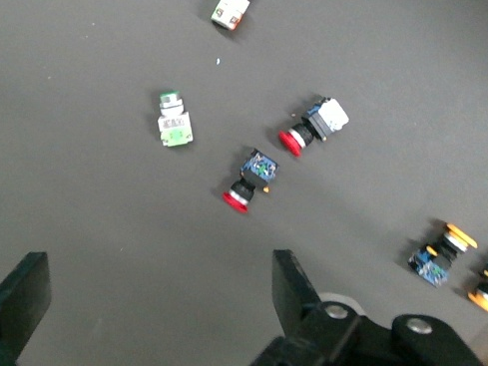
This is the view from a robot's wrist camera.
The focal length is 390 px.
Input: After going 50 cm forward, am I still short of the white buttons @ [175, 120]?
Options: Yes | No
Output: No
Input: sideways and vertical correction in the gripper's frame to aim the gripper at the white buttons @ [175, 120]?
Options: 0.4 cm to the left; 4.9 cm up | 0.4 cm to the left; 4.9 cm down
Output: 0.4 cm to the left; 4.9 cm up
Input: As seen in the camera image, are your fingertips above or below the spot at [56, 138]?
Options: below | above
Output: below
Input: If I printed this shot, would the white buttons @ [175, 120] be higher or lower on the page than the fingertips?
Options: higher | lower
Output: higher
